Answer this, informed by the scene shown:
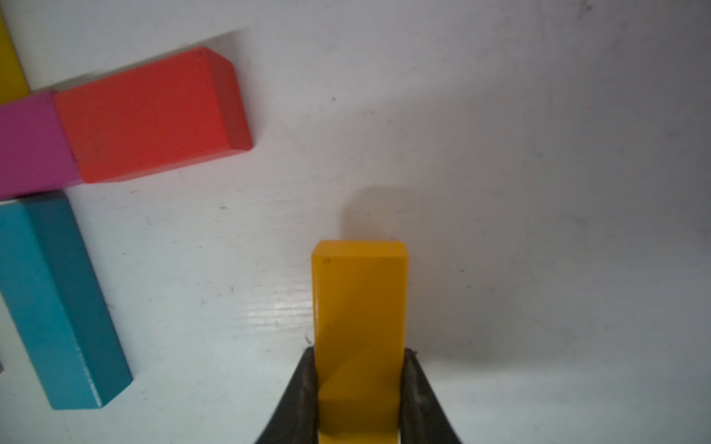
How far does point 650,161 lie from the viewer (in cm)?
7.9

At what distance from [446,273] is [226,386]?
0.367 ft

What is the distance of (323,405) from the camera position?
82 mm

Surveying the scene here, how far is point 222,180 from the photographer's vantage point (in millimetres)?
96

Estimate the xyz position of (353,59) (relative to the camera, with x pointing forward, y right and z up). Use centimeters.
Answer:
(8.3, -0.1, 5.0)

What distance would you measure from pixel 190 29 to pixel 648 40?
14.6 cm

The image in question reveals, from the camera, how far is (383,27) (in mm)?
80

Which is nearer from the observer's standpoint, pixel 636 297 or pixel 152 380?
pixel 636 297

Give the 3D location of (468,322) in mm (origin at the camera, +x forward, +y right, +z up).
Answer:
(97, 44, -37)

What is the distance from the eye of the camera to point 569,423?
0.102m

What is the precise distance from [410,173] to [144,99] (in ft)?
0.304

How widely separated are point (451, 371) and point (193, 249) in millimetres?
116

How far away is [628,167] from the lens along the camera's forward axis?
8.1 centimetres

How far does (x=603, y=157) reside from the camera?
0.265 feet

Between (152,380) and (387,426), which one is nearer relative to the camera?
(387,426)

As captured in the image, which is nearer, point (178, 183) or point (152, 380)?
point (178, 183)

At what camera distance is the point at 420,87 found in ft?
0.271
